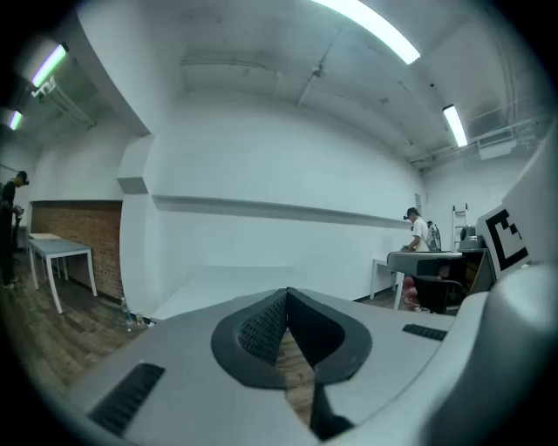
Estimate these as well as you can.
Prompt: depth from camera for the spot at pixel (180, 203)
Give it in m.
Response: 1.34 m.

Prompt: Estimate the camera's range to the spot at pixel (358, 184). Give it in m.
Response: 1.88 m.

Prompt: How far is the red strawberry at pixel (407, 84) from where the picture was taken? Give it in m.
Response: Not in frame.

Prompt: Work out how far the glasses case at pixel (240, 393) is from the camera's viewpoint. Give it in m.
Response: Not in view.

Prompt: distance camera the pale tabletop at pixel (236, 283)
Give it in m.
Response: 0.97 m.

